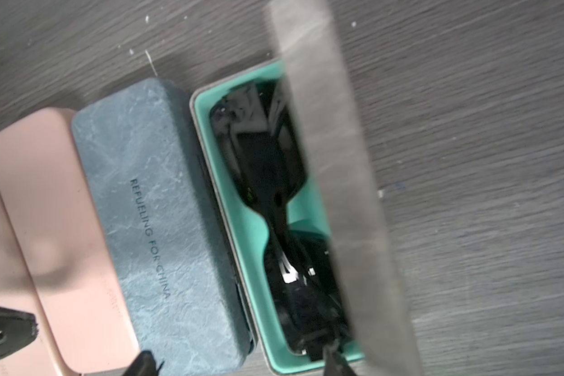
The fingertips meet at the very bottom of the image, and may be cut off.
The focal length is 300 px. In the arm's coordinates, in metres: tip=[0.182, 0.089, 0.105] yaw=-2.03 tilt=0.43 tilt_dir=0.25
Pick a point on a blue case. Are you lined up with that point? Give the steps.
Blue case: pixel (146, 219)
Spot straight below the gripper: (286, 280)
Offset right in the picture ~ -0.078 m
Offset up in the picture ~ 0.025 m
Picture right, in the arm's axes = (cos(yaw), sin(yaw)) = (cos(-2.03), sin(-2.03)) = (-0.443, -0.896)
Picture up, in the arm's axes = (-sin(yaw), cos(yaw)) = (0.896, -0.443)
Move = offset right * picture right + offset up * picture up = -0.078 * (-0.443, -0.896) + 0.025 * (0.896, -0.443) = (0.057, 0.059) m
Target = tip + move = (0.182, 0.089) + (0.057, 0.059) = (0.239, 0.148) m
Distance to move = sqrt(0.057**2 + 0.059**2) = 0.082 m
Lined up (within 0.02 m)? 0.082 >= 0.02, so no
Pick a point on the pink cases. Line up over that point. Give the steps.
Pink cases: pixel (52, 219)
Spot straight below the gripper: (286, 280)
Offset right in the picture ~ -0.149 m
Offset up in the picture ~ 0.020 m
Picture right, in the arm's axes = (cos(yaw), sin(yaw)) = (cos(-2.03), sin(-2.03)) = (-0.443, -0.896)
Picture up, in the arm's axes = (-sin(yaw), cos(yaw)) = (0.896, -0.443)
Move = offset right * picture right + offset up * picture up = -0.149 * (-0.443, -0.896) + 0.020 * (0.896, -0.443) = (0.084, 0.125) m
Target = tip + move = (0.182, 0.089) + (0.084, 0.125) = (0.266, 0.214) m
Distance to move = sqrt(0.084**2 + 0.125**2) = 0.151 m
Lined up before moving (within 0.02 m)? 0.151 >= 0.02, so no
